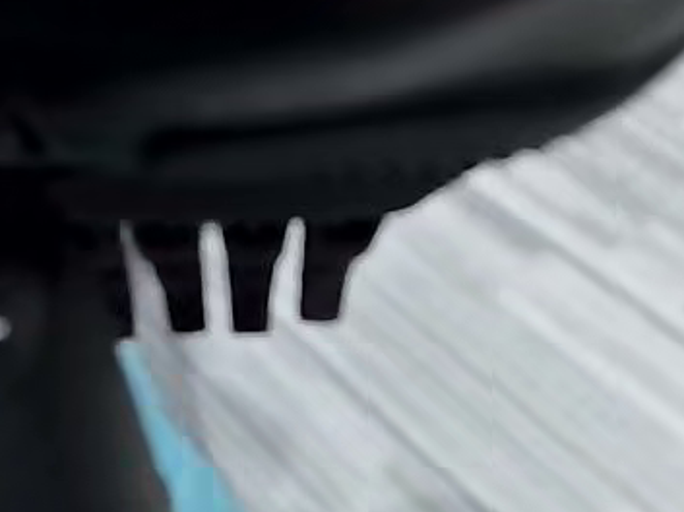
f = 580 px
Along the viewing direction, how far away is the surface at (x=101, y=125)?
5.3 centimeters.

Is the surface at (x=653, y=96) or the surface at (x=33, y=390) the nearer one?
The surface at (x=33, y=390), it seems.

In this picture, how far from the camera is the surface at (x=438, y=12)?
That's 5.1 centimeters.

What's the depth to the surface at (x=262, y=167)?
Approximately 6.2 centimeters.

